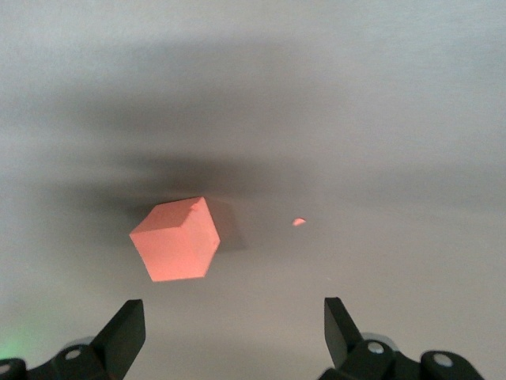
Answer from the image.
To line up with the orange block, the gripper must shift left.
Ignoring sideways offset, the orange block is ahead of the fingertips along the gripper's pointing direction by 111 mm.
